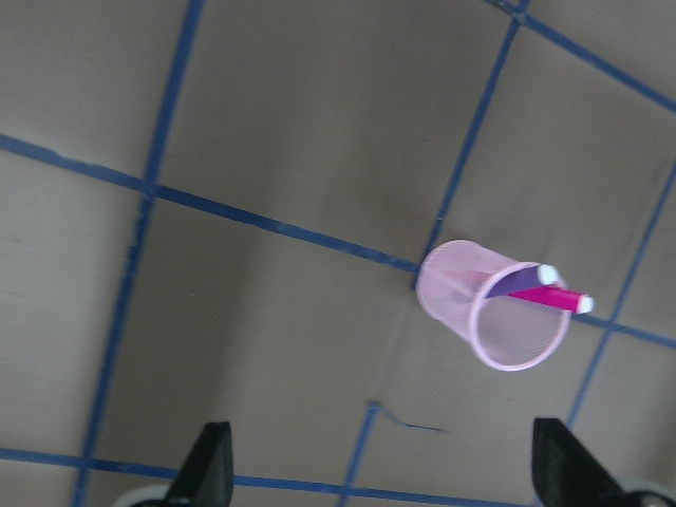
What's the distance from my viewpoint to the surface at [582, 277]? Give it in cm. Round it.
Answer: about 51 cm
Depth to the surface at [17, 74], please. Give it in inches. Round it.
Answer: about 13 in
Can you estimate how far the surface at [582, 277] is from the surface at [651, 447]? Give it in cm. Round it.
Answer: about 28 cm
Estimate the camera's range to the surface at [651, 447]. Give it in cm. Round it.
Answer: about 61 cm
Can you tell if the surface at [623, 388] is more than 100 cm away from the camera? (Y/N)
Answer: N
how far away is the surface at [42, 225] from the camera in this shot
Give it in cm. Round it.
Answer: about 36 cm
